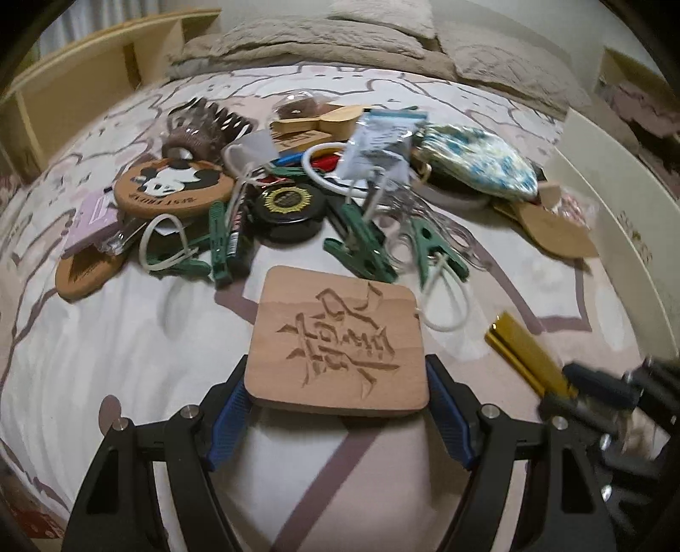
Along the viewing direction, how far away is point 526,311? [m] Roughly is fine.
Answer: approx. 0.14 m
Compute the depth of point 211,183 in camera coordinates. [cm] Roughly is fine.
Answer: approx. 17 cm
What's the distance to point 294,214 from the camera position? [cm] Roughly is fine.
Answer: approx. 16 cm
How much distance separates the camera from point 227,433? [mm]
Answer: approx. 72 mm
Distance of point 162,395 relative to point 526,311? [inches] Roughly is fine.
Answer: approx. 9 in
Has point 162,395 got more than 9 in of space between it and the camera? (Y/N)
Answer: N
